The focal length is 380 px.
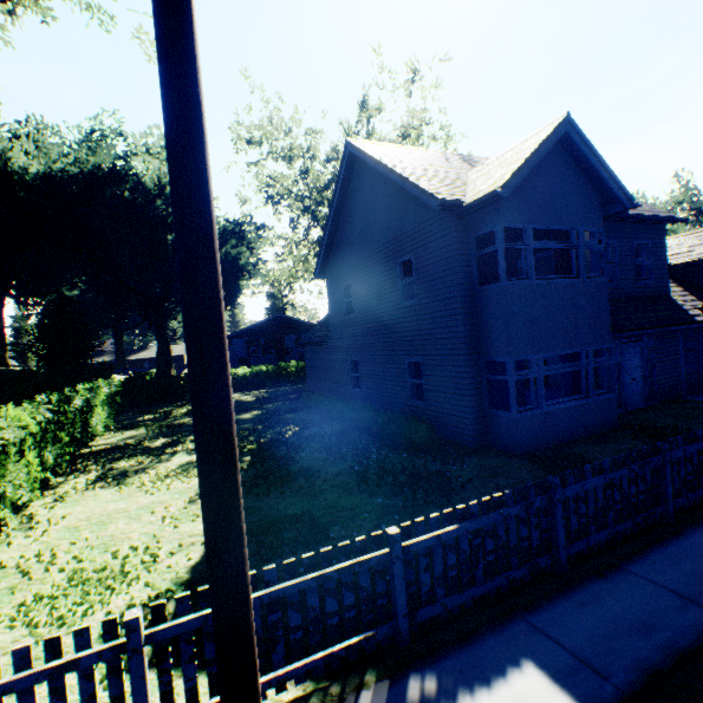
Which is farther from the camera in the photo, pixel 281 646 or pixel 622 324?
pixel 622 324

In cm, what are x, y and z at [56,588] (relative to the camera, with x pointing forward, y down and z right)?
(575, 365, -455)

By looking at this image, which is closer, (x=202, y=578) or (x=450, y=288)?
(x=202, y=578)

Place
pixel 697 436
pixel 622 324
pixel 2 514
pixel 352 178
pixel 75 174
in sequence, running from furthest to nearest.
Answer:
pixel 75 174, pixel 352 178, pixel 622 324, pixel 2 514, pixel 697 436

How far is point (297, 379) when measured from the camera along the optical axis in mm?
33141

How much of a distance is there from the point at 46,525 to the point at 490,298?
11.9 metres

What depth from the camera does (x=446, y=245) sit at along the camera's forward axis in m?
11.1

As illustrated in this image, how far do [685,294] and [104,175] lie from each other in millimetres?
41063

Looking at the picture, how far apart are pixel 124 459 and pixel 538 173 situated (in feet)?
51.9

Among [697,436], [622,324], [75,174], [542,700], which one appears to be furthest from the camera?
[75,174]

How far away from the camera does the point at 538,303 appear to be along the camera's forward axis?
10.4 metres

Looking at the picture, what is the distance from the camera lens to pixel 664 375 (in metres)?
14.8

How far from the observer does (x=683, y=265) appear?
17.1 m

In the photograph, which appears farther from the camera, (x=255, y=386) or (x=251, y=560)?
(x=255, y=386)

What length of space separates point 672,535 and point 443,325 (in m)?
7.05

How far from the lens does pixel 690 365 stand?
15576 mm

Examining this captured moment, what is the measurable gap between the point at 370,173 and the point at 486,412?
995cm

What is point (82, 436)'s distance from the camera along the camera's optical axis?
1353 centimetres

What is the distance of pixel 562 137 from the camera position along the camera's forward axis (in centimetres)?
1059

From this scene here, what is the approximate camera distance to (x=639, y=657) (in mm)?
3760

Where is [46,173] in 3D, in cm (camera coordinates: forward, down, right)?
(3625, -1758, -3002)

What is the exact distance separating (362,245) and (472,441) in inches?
359

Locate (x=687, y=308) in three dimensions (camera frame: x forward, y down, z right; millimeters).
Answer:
(14165, -1576, 12293)
